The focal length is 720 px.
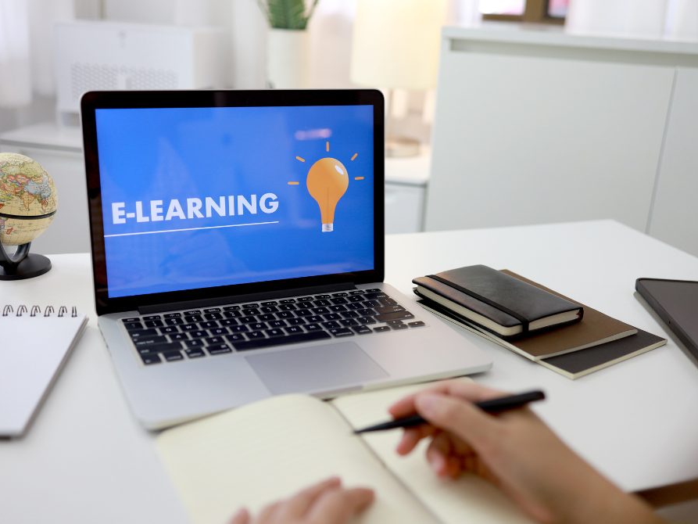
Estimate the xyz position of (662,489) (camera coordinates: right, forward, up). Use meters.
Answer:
(0.27, 0.62, -0.19)

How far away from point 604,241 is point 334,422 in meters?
0.83

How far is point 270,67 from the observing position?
2248 millimetres

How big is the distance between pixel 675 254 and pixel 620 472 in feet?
2.45

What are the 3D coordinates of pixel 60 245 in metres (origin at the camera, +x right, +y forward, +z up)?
(-0.89, 2.23, 0.05)

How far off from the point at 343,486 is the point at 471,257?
678mm

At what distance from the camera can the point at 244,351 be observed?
76 centimetres

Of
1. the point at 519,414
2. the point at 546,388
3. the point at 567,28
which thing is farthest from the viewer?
the point at 567,28

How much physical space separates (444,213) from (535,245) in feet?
3.07

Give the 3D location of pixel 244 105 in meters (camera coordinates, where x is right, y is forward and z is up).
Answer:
(-0.13, 0.89, 0.19)

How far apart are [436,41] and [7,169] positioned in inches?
61.1

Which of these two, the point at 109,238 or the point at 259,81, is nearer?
the point at 109,238

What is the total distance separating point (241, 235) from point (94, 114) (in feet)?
0.72

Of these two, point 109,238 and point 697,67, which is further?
point 697,67

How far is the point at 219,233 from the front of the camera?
2.90ft

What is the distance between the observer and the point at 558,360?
82 centimetres

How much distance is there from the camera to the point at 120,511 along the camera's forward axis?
54 cm

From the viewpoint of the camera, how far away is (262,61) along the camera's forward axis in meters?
2.52

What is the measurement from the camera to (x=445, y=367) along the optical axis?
30.4 inches

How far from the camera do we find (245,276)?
2.96 feet

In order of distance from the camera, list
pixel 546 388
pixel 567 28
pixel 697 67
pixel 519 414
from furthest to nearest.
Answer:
pixel 567 28 > pixel 697 67 > pixel 546 388 > pixel 519 414

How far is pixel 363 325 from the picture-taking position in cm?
85

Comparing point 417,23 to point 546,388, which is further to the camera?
point 417,23
